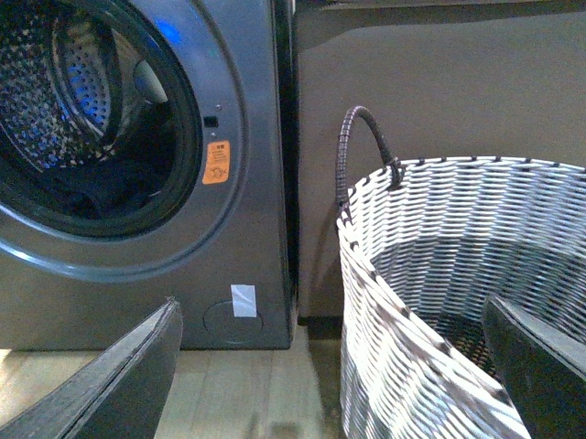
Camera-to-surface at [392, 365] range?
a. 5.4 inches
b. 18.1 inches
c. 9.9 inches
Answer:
c.
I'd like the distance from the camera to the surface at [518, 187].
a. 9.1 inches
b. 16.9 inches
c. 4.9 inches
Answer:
b.
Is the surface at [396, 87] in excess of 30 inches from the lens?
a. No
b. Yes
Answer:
a.
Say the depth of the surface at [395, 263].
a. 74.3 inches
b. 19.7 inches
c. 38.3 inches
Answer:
b.
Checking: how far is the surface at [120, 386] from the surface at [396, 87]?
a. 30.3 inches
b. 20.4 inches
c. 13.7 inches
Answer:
c.
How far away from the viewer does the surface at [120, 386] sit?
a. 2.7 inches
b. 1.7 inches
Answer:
a.
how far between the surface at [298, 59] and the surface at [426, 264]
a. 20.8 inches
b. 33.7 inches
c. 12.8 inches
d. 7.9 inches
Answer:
c.
